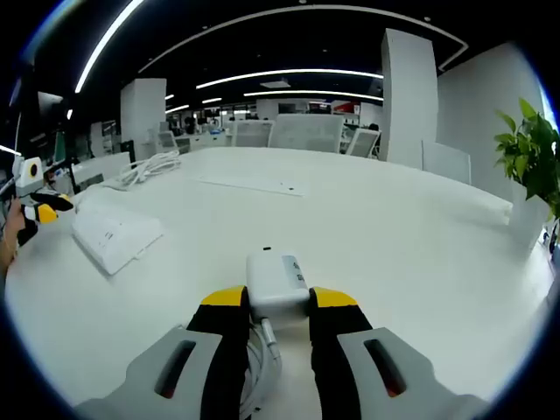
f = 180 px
<question>Where along the depth axis is the point at (150, 115), counting from the camera?</question>
<answer>Roughly 131.0 in</answer>
<question>Which is closer: the point at (341, 158), the point at (422, 273)?</question>
<answer>The point at (422, 273)</answer>
<question>Report the depth value at the point at (416, 313).</question>
<answer>Roughly 4.1 in</answer>
<question>Please tell me the depth of the point at (311, 160) as seen from the camera.</question>
<answer>Roughly 24.8 in</answer>
<question>Estimate the distance that separates the point at (388, 133) and the point at (385, 320).</question>
<answer>Roughly 102.4 in</answer>
